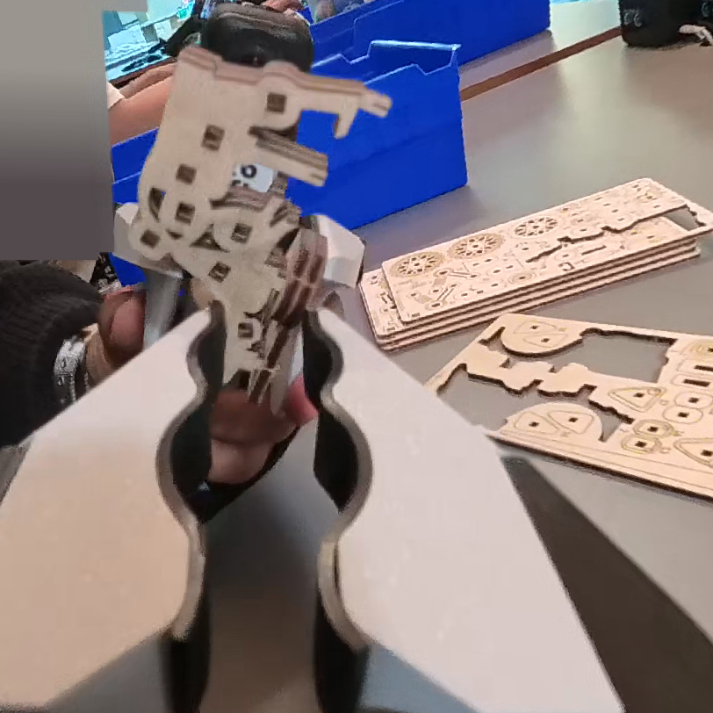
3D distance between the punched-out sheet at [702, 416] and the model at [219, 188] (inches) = 8
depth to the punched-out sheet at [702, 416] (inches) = 11
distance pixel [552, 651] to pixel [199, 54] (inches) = 5
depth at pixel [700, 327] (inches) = 13
